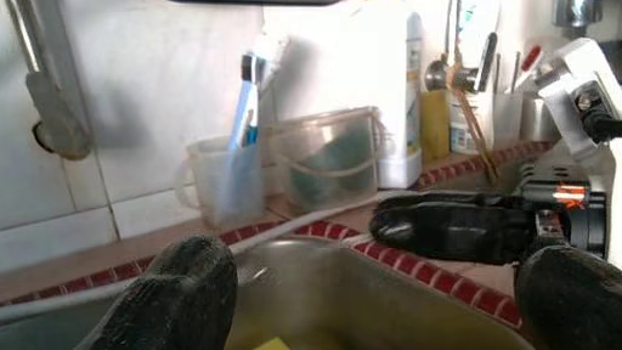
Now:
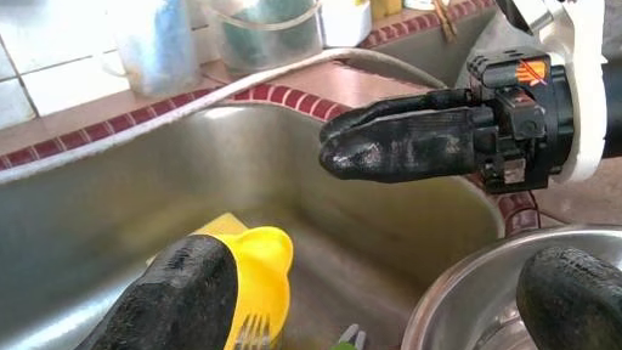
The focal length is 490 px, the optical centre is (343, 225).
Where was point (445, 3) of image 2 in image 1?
[489, 149]
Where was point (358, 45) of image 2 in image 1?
[409, 187]
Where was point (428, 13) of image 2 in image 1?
[473, 158]
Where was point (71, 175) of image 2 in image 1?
hidden
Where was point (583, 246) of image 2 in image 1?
out of view
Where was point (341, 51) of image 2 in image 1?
[394, 193]
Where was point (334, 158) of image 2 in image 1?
moved
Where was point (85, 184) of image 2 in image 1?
hidden
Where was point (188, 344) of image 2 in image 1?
on the gripper
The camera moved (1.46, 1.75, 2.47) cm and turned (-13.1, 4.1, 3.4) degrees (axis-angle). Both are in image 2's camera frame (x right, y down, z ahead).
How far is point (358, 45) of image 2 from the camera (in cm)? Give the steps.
Same point in image 1: (409, 187)
Lens distortion: small
Without the rotation = (409, 187) rotated by (13.1, -4.1, -3.4) degrees = (370, 68)
Parallax in y = 68 - 45 = 23 px
Pixels from centre = 68 - 225 = -157 px
Depth = (focal length * move down - pixels from centre * move ahead) / parallax = (490 * 1.75 - (-157) * 2.47) / 23 = (857.5 - (-387.79)) / 23 = 1245.29 / 23 = 54.1 cm
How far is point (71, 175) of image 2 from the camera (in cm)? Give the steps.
Same point in image 1: hidden, so can't triangulate
Estimated depth ≈ 38.4 cm
